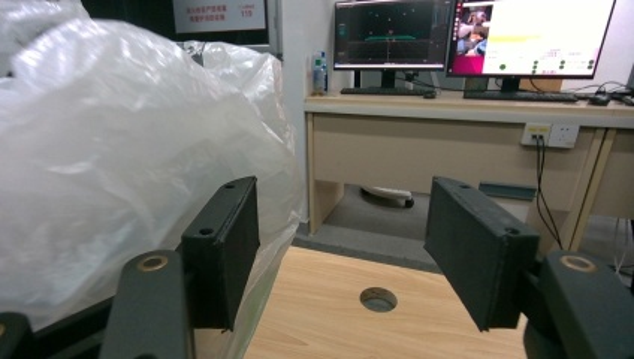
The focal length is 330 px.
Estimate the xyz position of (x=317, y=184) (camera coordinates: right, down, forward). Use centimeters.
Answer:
(0.9, 2.9, 171.7)

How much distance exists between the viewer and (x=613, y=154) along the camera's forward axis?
1159mm

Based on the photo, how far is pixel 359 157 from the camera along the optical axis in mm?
1520

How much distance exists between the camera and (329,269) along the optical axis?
0.49 m

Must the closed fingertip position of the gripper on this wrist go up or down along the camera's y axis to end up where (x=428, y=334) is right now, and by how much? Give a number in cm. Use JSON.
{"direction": "down", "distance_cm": 17.4}

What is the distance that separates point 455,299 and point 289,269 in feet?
0.77

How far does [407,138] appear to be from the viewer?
55.30 inches

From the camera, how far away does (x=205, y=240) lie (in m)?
0.07

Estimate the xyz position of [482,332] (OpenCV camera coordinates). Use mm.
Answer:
(194, 179, 376)

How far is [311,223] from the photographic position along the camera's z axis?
1.72 metres

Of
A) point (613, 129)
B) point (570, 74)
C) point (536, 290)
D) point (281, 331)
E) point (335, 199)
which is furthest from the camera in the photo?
point (335, 199)

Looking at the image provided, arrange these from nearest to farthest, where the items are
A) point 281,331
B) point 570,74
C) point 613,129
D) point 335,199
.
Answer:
1. point 281,331
2. point 613,129
3. point 570,74
4. point 335,199

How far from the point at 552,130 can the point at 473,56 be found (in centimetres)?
54.3

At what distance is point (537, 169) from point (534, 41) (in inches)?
23.47

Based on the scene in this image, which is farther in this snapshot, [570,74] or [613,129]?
[570,74]

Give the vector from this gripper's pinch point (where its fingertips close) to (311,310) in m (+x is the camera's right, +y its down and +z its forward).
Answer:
(-0.014, 0.161, 0.302)

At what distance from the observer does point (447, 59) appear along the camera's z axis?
1579 mm

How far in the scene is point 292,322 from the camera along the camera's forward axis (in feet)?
1.29

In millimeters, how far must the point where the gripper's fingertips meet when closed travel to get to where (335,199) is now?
1937

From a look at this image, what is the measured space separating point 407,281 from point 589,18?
1.51 m

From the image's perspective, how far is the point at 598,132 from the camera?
115.0cm

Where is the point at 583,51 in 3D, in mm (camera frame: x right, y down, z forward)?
(1114, -531, 1342)

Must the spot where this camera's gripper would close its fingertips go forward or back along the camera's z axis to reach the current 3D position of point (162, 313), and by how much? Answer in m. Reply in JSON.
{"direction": "back", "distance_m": 0.060}

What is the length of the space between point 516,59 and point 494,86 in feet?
0.72

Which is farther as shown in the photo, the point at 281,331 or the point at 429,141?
the point at 429,141

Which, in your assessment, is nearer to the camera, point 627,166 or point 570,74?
point 627,166

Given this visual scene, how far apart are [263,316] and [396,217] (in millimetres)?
1584
